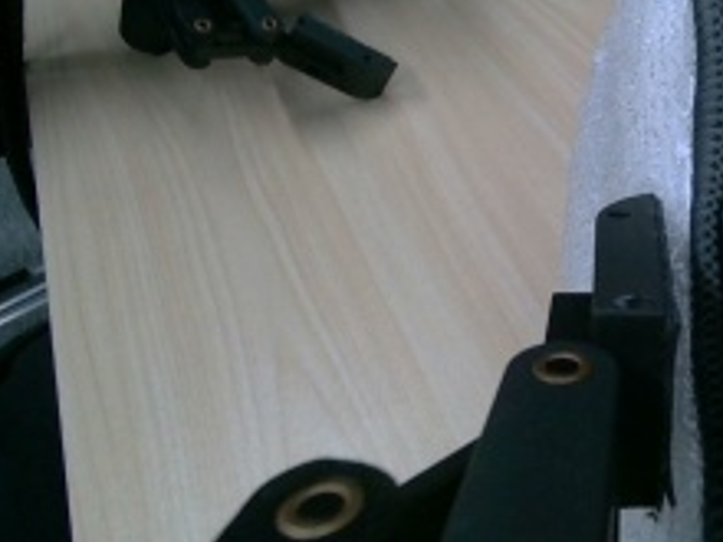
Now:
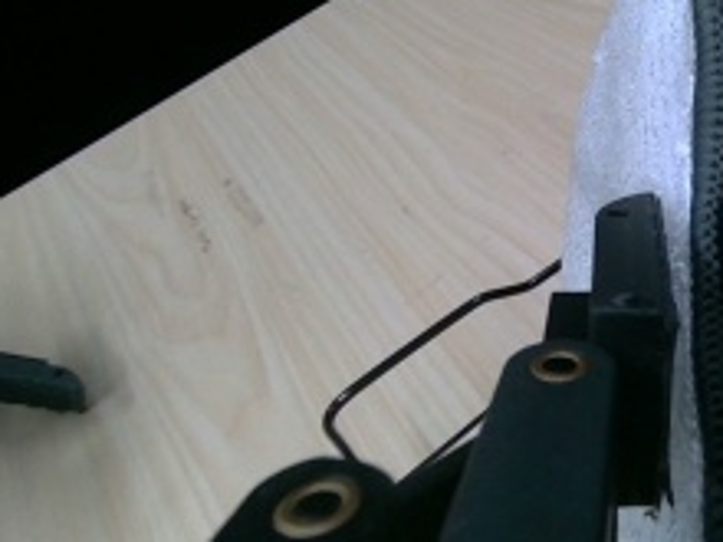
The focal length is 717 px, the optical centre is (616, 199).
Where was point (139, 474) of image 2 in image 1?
[498, 15]
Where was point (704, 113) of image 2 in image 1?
moved
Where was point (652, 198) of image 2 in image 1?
moved
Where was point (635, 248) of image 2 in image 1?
on the gripper
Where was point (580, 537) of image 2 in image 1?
on the gripper
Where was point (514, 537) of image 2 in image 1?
on the gripper
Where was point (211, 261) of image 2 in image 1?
out of view
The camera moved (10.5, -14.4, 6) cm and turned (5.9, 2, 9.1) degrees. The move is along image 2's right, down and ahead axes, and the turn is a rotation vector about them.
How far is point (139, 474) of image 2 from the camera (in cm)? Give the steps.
Match in image 1: (498, 15)
Lens distortion: small
Without the rotation = (498, 15) rotated by (-5.9, -2, -9.1) degrees = (453, 113)
Disparity in y = 113 − 474 = -361 px
Pixels from centre = 113 − 199 = -86 px
Depth = (focal length × move down − pixels from centre × move ahead) / disparity = (717 × (-14.4) − (-86) × 6) / (-361) = (-10324.8 − (-516)) / (-361) = -9808.8 / (-361) = 27.2 cm
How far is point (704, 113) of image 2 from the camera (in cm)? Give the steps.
Match in image 1: it moved, so can't triangulate
Depth ≈ 10.7 cm
